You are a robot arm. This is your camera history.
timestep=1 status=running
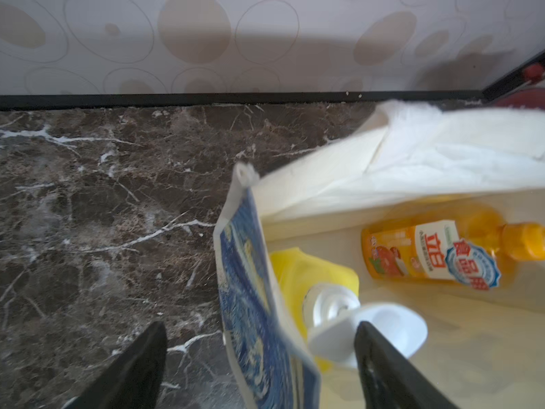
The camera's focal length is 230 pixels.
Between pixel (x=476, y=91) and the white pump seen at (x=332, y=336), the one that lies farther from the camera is pixel (x=476, y=91).
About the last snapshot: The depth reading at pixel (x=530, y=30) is 18.8 in.
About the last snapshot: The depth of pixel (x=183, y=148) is 15.3 in.
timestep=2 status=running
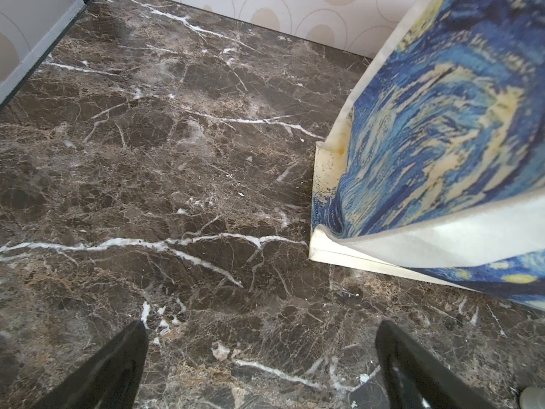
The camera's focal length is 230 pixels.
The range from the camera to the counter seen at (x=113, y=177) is 9.7 in.
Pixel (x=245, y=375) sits 7.9 in from the camera.
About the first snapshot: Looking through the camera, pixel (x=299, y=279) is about 6.5 in away.
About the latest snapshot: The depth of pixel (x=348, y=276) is 10.2 in.
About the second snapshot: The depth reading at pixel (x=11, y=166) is 8.9 in.
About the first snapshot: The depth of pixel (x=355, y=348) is 3.9 in.
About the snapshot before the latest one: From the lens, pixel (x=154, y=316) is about 12.8 in away.
